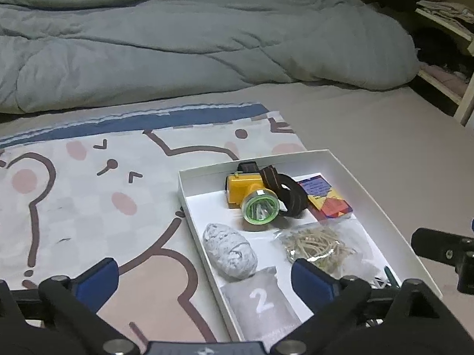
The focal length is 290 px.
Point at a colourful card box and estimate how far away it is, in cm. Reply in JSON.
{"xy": [327, 200], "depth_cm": 42.9}
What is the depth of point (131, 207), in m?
0.41
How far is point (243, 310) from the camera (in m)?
0.30
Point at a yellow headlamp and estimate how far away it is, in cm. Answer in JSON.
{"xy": [250, 200], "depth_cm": 36.5}
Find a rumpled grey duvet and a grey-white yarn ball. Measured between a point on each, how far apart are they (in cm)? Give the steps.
Rumpled grey duvet: at (146, 41), depth ≈ 61.6 cm
Grey-white yarn ball: at (229, 254), depth ≈ 32.8 cm
Difference across the image ≈ 46.0 cm
Depth difference = 61.6 - 32.8 = 28.8 cm
Distance = √(difference across the image² + depth difference²) = √(46.0² + 28.8²) = 54.3 cm
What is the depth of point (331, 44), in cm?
77.4
